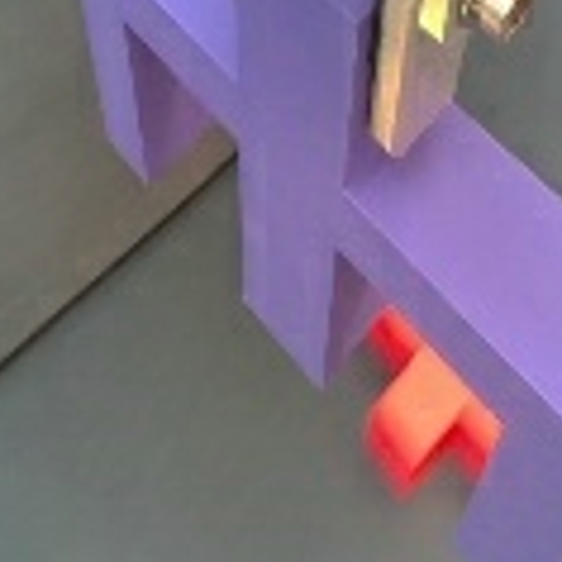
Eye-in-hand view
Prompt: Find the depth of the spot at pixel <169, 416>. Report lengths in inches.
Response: 16.2

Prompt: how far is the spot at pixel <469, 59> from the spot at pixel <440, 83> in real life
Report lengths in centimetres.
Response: 33.1

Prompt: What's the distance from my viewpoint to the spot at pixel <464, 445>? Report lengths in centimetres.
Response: 39.3

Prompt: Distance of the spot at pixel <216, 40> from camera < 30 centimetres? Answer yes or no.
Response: Yes.

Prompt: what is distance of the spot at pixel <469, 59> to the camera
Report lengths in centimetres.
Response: 45.4

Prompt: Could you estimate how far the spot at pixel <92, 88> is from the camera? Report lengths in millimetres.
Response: 422

